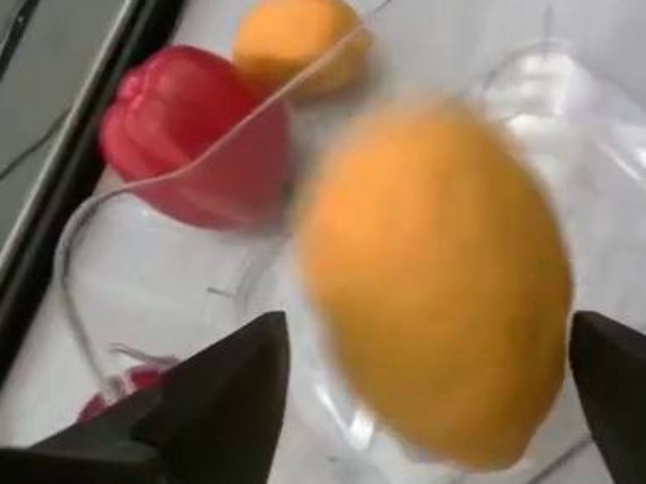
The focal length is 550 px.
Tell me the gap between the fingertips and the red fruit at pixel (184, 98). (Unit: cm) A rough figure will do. roughly 18 centimeters
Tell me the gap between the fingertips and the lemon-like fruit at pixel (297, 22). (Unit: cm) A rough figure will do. roughly 22 centimeters
